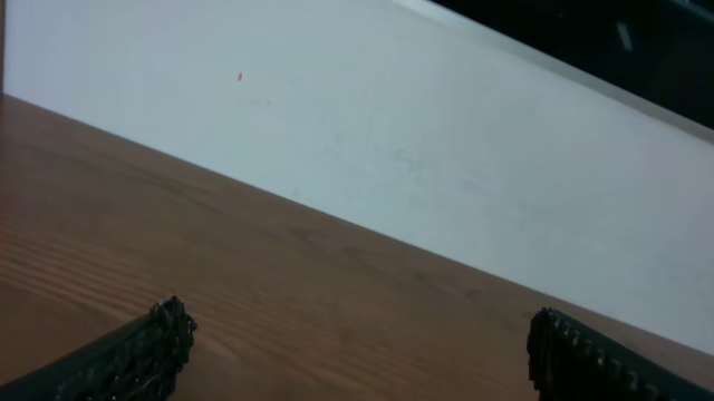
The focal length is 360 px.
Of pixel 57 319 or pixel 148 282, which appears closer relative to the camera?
pixel 57 319

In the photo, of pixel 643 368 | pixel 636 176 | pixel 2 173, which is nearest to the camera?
pixel 643 368

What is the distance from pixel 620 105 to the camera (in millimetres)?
576

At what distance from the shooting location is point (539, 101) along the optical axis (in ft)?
1.89

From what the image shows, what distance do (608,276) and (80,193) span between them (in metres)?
0.85

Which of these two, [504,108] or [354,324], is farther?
[504,108]

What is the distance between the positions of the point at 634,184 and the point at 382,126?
44.7 cm

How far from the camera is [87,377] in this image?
6.5cm

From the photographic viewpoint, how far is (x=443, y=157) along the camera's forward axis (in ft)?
1.98

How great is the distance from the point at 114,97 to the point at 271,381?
52.6 centimetres

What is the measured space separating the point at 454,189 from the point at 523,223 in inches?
5.62

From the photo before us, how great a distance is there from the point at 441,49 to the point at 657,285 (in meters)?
0.61

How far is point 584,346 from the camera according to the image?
0.08 metres

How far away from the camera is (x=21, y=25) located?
21.27 inches

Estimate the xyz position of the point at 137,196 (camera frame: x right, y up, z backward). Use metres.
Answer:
(-0.287, 0.005, -0.464)

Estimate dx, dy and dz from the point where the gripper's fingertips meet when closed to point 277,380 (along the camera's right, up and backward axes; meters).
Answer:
(-0.070, -0.120, -0.213)

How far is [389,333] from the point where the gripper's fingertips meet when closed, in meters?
0.35

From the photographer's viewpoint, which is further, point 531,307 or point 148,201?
point 531,307

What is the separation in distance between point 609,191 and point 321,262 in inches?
20.08

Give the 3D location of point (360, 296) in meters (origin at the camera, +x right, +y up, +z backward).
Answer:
(0.000, -0.122, -0.461)

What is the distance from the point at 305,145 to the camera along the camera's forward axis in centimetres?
59.9

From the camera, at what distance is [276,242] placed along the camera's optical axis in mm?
494

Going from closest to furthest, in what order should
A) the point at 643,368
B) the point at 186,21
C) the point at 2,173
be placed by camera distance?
the point at 643,368, the point at 2,173, the point at 186,21

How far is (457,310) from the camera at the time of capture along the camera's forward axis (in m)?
0.52

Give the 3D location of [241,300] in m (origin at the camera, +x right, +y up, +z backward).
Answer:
(-0.123, -0.103, -0.374)

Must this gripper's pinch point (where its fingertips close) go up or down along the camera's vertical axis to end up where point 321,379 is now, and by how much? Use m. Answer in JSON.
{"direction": "down", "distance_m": 0.128}

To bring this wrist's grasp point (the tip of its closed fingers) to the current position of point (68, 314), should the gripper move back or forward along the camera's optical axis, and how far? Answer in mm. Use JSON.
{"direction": "forward", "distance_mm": 191}
